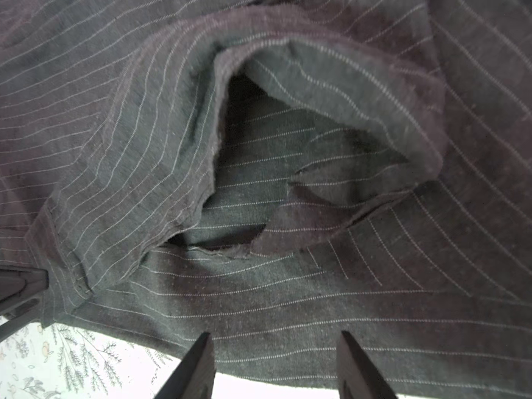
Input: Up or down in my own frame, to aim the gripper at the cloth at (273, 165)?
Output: You'd move up.
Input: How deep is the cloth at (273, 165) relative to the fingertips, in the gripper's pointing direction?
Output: Close to 0.080m.
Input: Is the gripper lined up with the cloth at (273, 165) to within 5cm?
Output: yes
